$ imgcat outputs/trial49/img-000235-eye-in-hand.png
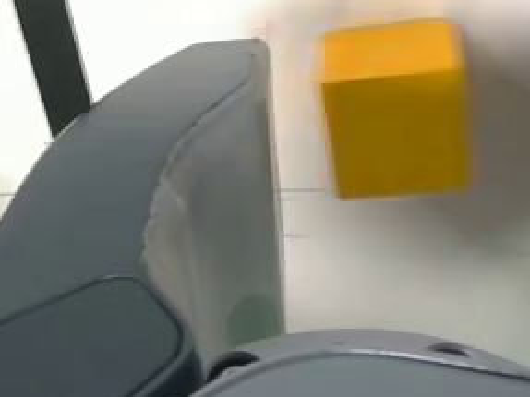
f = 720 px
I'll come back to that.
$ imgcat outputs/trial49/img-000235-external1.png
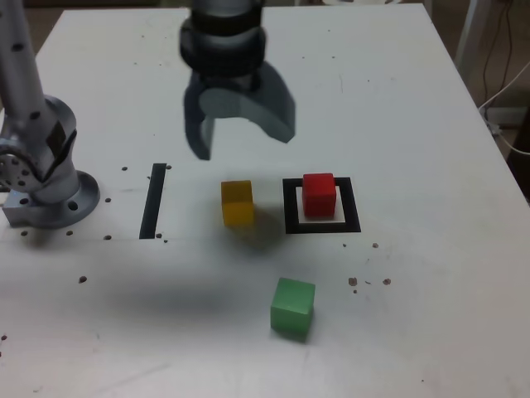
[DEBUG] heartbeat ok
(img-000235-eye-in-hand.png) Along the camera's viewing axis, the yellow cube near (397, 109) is 20.4 cm out.
